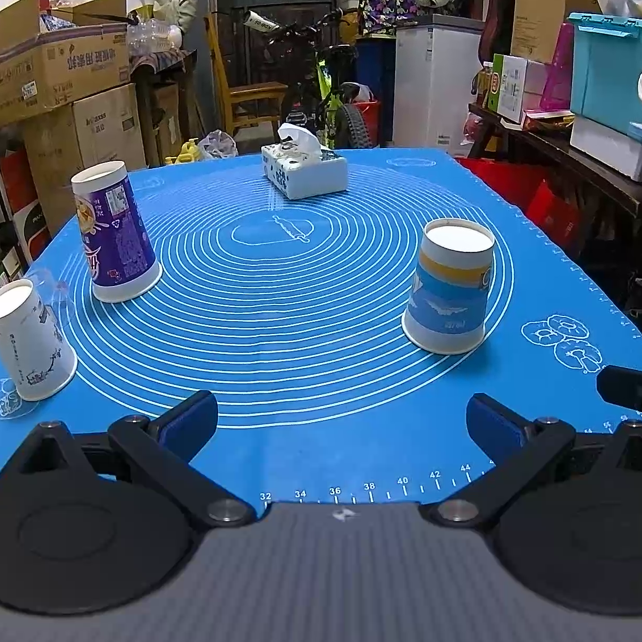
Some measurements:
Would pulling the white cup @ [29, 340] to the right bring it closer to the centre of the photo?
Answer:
Yes.
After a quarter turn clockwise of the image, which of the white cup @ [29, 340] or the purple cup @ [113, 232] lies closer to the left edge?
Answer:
The white cup.
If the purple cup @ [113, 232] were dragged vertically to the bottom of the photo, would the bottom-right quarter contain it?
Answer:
No.
